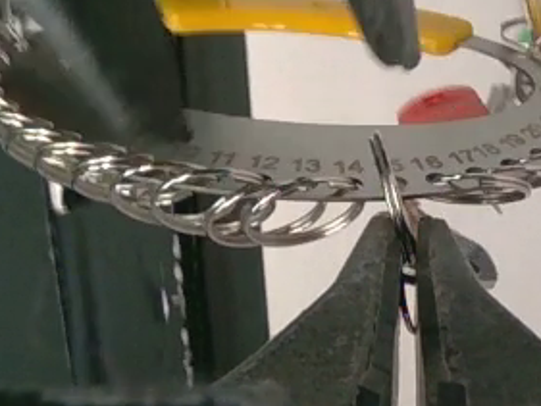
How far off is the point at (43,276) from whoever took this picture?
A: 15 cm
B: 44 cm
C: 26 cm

B

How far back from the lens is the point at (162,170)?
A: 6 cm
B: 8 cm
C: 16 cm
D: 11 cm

C

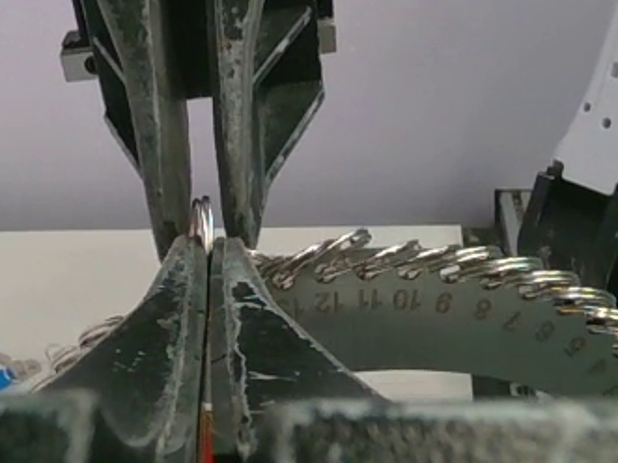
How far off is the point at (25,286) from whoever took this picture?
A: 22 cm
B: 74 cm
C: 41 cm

B

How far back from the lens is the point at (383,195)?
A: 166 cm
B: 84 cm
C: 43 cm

B

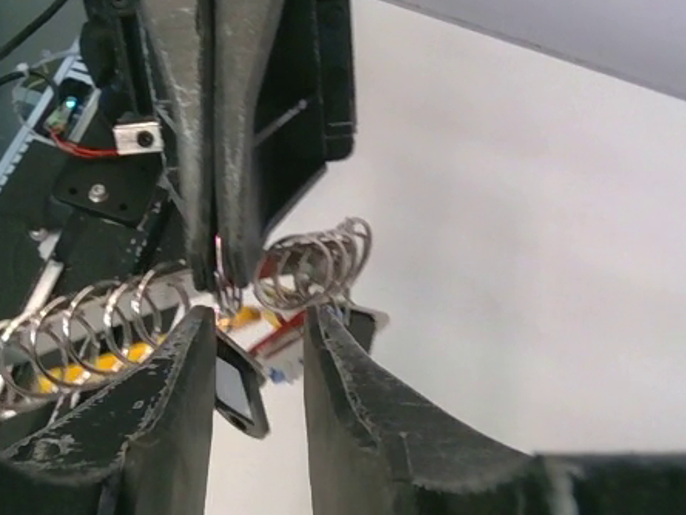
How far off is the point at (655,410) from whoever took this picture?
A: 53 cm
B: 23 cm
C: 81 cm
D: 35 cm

A

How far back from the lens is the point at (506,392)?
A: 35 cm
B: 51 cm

B

